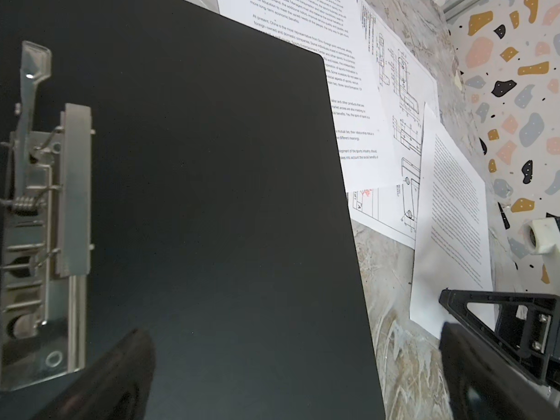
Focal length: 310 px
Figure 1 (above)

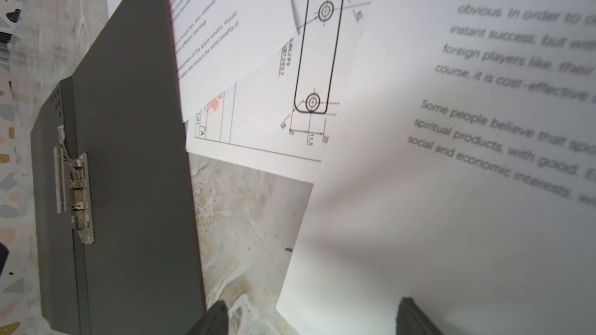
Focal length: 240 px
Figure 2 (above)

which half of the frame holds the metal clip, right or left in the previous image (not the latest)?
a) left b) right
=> a
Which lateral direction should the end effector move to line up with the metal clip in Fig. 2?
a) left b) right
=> a
